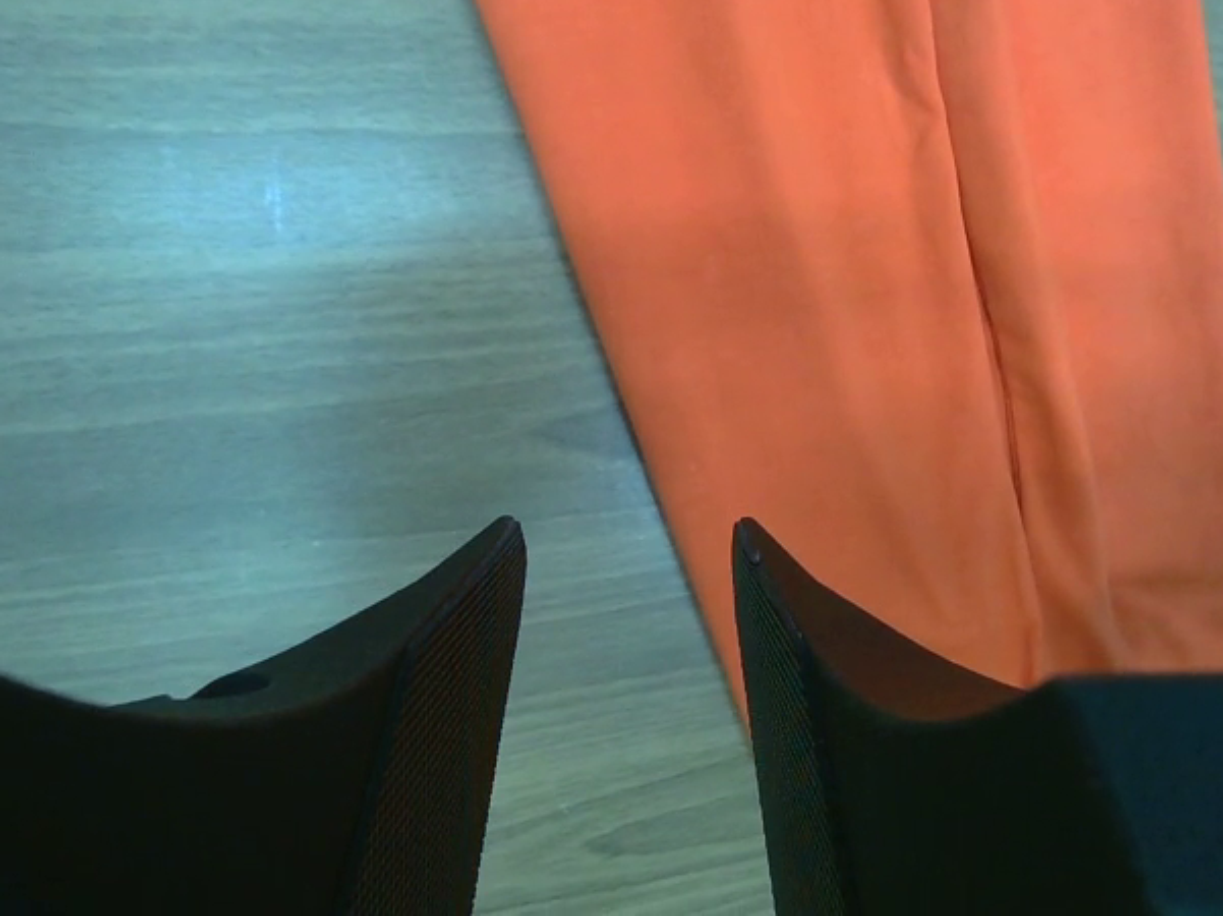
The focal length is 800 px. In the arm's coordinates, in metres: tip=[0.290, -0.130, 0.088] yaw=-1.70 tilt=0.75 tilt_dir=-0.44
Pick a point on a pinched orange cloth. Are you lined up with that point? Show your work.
Pinched orange cloth: pixel (888, 198)
Where the gripper would land if lowered straight down: (560, 448)
Error right in the picture ≈ 0.098 m
Error up in the picture ≈ 0.069 m
Picture right, in the arm's axes = (cos(yaw), sin(yaw)) = (cos(-1.70), sin(-1.70)) = (-0.129, -0.992)
Picture up, in the arm's axes = (-sin(yaw), cos(yaw)) = (0.992, -0.129)
Move = error right × picture right + error up × picture up = 0.098 × (-0.129, -0.992) + 0.069 × (0.992, -0.129) = (0.056, -0.106) m
Target = tip + move = (0.290, -0.130) + (0.056, -0.106) = (0.346, -0.236) m
Distance to move = √(0.056² + (-0.106)²) = 0.120 m
Lined up (within 0.02 m)? 0.120 ≥ 0.02, so no
